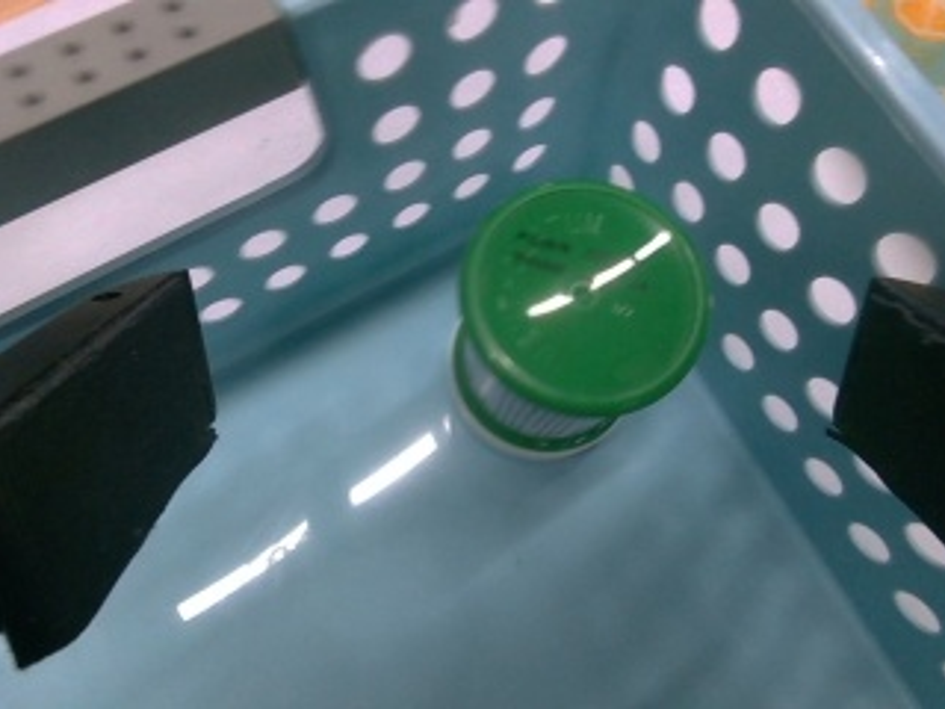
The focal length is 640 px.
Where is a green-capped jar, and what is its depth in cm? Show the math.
Location: (583, 282)
Opposite edges: (500, 212), (633, 408)
Apparent size = √((633 - 500)² + (408 - 212)²) = 237 px
Physical size ≈ 3.7 cm
Depth = focal length × physical size / apparent size = 640 × 3.7 / 237 = 10.0 cm
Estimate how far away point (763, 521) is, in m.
0.145
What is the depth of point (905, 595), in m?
0.122
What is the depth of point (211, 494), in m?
0.140
